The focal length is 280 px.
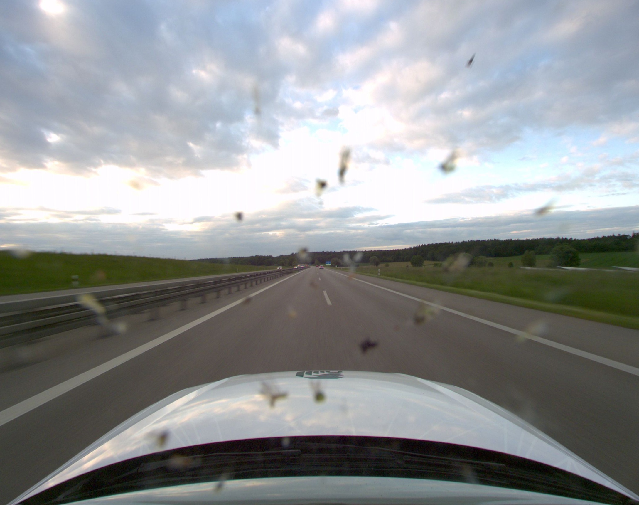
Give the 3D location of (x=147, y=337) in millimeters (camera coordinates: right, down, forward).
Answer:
(-3675, 1799, 5971)

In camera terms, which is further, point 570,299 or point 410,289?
point 410,289

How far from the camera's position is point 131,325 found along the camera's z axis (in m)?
7.70

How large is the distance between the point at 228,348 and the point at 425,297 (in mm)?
10069

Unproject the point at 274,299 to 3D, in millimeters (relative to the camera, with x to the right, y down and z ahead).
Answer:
(-1999, 2053, 12537)

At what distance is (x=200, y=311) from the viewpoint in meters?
9.49

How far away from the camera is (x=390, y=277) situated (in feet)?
102

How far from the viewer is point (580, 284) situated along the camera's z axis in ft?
35.5

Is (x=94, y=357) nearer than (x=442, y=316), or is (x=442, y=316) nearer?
(x=94, y=357)

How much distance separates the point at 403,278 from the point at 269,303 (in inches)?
760

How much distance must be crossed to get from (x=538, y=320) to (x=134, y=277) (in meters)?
40.6

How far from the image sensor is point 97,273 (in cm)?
3254

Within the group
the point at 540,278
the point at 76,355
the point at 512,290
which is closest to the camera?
the point at 76,355

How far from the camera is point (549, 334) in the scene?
19.8 ft

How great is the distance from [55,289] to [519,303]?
98.2ft

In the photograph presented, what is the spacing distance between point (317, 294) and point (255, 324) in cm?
717

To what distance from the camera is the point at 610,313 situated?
8091 mm

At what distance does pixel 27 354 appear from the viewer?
5328mm

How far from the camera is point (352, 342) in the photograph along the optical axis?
17.9 feet

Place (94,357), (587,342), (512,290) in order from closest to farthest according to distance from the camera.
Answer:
(94,357)
(587,342)
(512,290)

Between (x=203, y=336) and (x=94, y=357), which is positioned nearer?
(x=94, y=357)

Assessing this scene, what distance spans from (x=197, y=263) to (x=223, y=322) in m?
65.6

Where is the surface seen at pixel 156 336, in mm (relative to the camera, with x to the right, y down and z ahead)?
(-3486, 1785, 5975)
